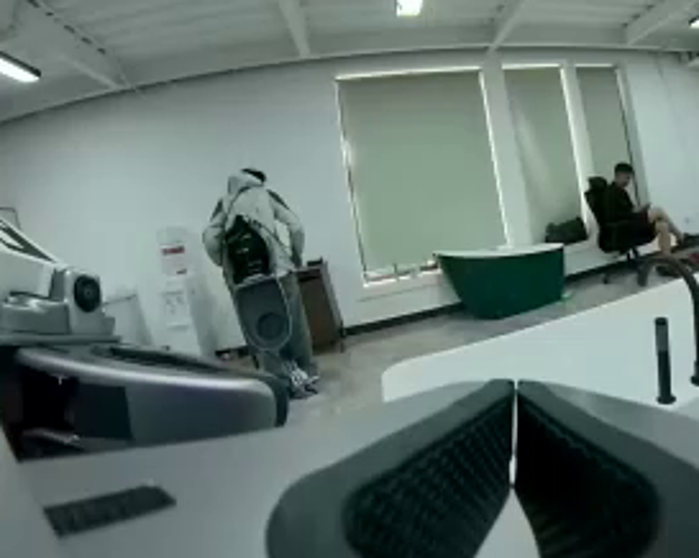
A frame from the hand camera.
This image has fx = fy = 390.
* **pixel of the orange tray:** Not in the image.
